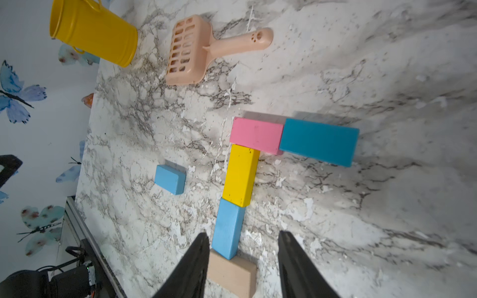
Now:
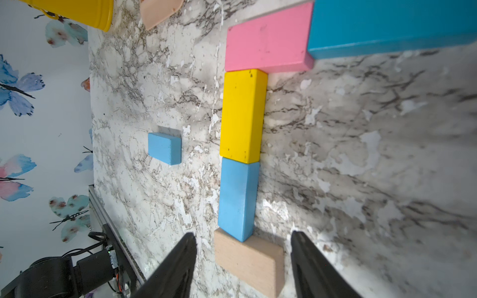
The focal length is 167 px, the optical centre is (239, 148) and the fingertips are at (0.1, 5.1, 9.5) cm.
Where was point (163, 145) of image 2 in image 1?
[171, 178]
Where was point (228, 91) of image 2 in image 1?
[233, 156]
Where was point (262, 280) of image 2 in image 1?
[240, 288]
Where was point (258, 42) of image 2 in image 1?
[253, 134]
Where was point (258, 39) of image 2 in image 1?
[253, 132]
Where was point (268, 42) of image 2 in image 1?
[258, 136]
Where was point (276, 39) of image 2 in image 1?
[263, 137]
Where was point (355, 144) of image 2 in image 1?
[301, 203]
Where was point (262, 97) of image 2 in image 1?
[255, 166]
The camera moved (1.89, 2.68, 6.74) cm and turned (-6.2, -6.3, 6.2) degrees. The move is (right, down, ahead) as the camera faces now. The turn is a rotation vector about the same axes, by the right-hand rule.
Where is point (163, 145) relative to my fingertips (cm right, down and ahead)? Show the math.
In image 1: (171, 178)
Lens distortion: small
Corrected for the turn = (171, 178) rotated by (6.2, 6.3, -6.2) degrees = (195, 165)
Disparity in x = 195 - 163 = 32 px
Pixels from centre = 195 - 239 = -44 px
Depth = (focal length × move right - pixels from centre × move ahead) / disparity = (167 × 1.89 - (-44) × 6.74) / 32 = (315.63 - (-296.56)) / 32 = 612.19 / 32 = 19.1 cm
Right of the camera = (x - centre x) × depth / focal length = (163 - 239) × 19.1 / 167 = -8.7 cm
Down from the camera = (y - centre y) × depth / focal length = (145 - 148) × 19.1 / 167 = -0.3 cm
Offset = (right, down, depth) - fingertips = (-8.7, -0.3, 19.1) - (0.1, 5.1, 9.5) = (-8.8, -5.4, 9.6) cm
Between the fingers? no
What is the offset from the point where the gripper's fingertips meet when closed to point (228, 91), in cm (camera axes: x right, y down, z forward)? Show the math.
In image 1: (233, 156)
Lens distortion: small, but non-square pixels can throw off triangulation
Depth ≈ 12.5 cm
Right of the camera ≈ -0.8 cm
Down from the camera ≈ -4.0 cm
Offset = (right, down, depth) - fingertips = (-0.8, -4.0, 12.5) - (0.1, 5.1, 9.5) = (-0.9, -9.1, 3.0) cm
Between the fingers? no
